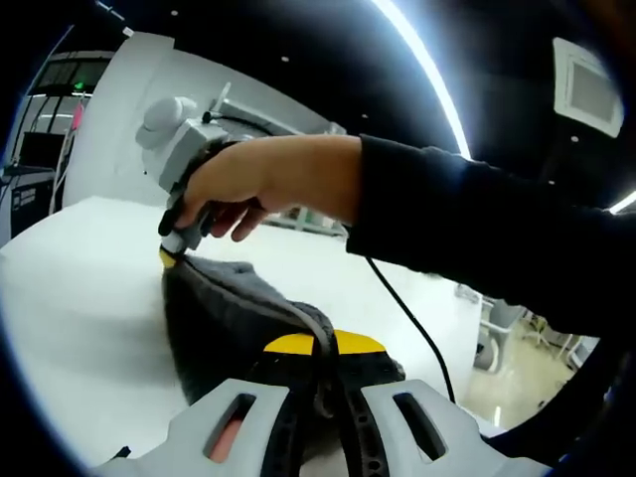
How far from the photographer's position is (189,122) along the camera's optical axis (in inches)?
5.05

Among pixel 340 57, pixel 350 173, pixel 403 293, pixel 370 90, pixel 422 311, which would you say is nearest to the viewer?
pixel 350 173

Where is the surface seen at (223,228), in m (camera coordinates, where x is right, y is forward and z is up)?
(-0.104, 0.208, 0.011)

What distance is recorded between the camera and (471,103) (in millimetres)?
1859

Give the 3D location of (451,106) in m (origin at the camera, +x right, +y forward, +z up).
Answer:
(1.523, 1.778, 1.537)

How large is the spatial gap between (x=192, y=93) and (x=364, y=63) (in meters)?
2.14

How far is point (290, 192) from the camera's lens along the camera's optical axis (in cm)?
14.3

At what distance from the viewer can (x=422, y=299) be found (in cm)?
57.2

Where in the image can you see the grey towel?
(234, 312)

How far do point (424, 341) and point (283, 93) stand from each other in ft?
11.40

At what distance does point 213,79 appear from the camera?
191.3 centimetres

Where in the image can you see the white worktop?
(79,287)

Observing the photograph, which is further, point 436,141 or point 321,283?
point 436,141

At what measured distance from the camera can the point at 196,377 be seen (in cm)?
12.6

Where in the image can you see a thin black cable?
[411, 318]

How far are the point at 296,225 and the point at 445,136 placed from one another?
2959 millimetres

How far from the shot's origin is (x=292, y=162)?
0.13 metres

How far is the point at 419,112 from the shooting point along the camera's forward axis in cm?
256.7

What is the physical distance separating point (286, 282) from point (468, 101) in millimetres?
3116

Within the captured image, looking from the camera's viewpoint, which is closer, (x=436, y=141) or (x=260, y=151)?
(x=260, y=151)
